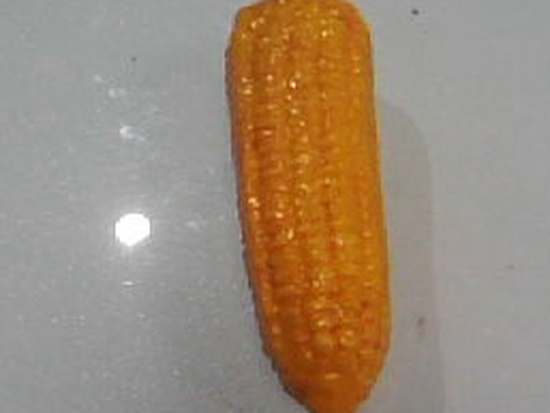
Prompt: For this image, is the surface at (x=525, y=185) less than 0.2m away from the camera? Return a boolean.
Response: false

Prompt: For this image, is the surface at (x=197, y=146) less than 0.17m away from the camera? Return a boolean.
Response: false

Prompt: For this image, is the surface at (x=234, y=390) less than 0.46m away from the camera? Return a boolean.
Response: true

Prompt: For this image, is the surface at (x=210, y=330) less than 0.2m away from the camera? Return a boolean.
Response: false

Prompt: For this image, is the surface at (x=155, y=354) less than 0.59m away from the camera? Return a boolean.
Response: true

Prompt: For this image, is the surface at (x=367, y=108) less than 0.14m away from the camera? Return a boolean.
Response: false

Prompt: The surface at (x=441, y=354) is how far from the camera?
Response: The surface at (x=441, y=354) has a depth from the camera of 0.304m.

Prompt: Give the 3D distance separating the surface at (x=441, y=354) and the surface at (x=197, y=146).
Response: distance from the surface at (x=441, y=354) to the surface at (x=197, y=146) is roughly 0.110m

